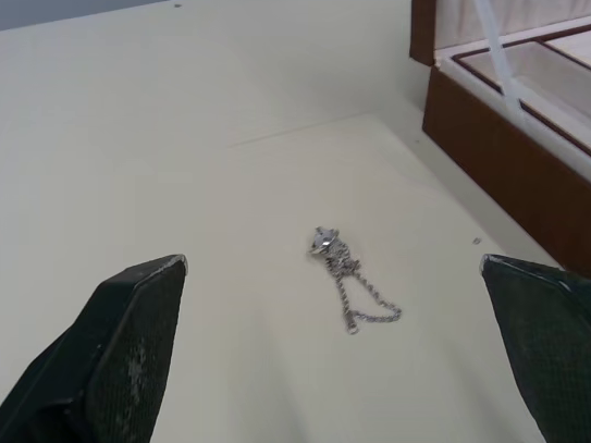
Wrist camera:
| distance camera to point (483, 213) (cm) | 26.0 |
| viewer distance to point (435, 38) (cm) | 30.7 |
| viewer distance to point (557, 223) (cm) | 22.1 |
